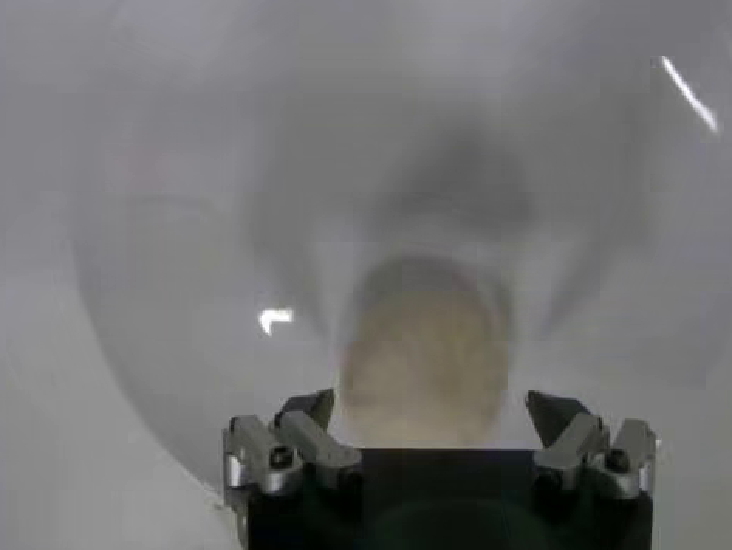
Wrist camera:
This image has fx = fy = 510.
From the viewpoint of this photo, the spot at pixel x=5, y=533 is 270 millimeters away.
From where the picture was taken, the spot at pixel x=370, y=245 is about 249 millimeters away.
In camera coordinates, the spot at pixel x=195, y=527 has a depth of 269 millimeters.
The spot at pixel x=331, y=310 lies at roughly 254 millimeters from the camera.
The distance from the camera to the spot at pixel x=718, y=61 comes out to 234 millimeters.
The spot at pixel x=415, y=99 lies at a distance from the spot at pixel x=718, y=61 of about 151 millimeters.
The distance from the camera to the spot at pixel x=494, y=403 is 256 millimeters.
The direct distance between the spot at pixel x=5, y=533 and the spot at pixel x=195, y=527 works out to 94 millimeters.
